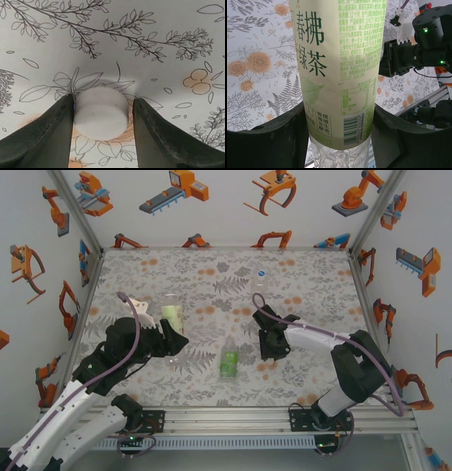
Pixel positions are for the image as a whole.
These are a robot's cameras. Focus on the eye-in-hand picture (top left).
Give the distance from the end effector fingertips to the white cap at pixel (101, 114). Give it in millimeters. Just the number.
11
